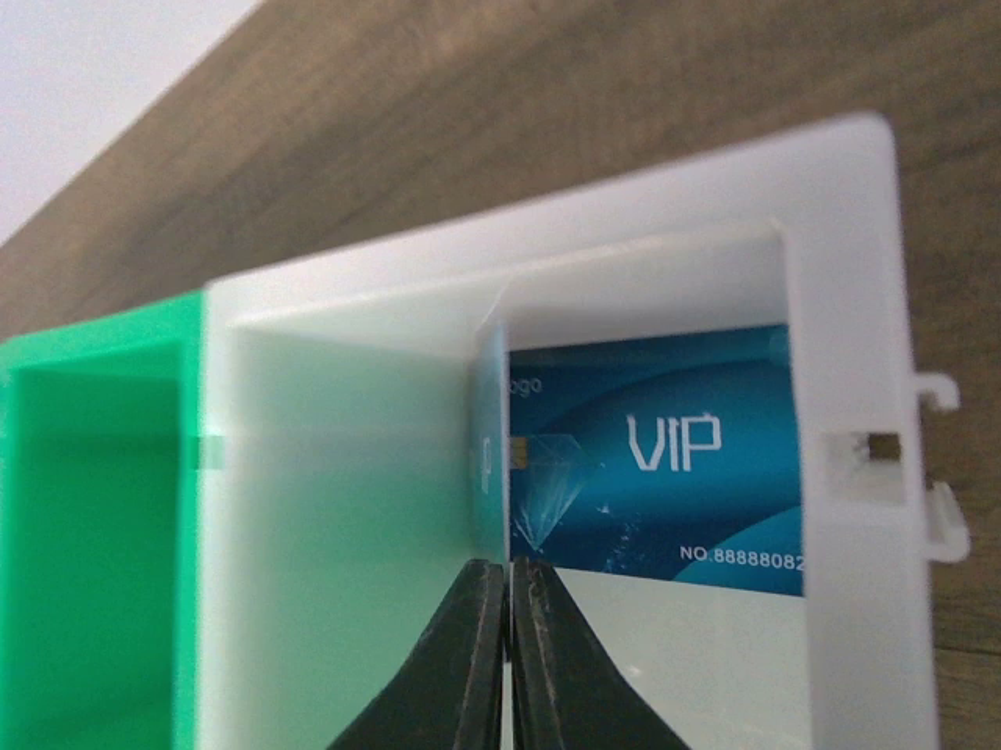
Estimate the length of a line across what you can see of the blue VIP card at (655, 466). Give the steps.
Actual span ≈ 5.3 cm
Opposite edges: (654, 339), (657, 578)
Apparent span = √((657 − 654)² + (578 − 339)²) = 239 px
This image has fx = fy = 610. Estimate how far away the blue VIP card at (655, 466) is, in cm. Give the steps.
Depth = focal length × actual span ÷ apparent span = 610 × 5.3 ÷ 239 = 13.5 cm
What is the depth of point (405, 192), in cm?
20.5
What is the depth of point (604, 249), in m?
0.08
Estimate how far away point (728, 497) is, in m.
0.13
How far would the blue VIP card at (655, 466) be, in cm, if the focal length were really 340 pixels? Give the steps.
Depth = focal length × actual span ÷ apparent span = 340 × 5.3 ÷ 239 = 7.5 cm
